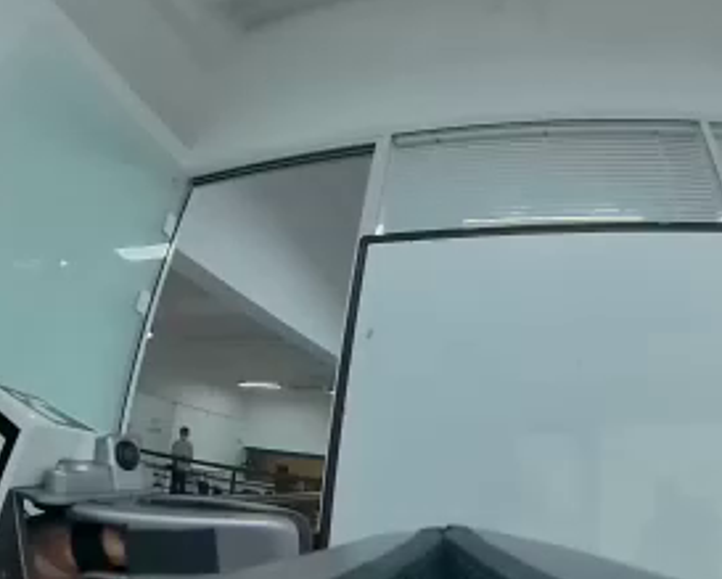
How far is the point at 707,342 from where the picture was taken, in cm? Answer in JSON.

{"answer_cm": 48.5}

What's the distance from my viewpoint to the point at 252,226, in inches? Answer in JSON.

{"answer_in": 72.1}

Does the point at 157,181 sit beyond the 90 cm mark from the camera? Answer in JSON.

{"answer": true}

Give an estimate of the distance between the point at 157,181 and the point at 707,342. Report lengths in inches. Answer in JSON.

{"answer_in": 73.2}

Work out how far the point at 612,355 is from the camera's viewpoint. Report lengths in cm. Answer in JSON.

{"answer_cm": 54.4}

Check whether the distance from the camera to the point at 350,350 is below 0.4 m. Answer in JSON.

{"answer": false}

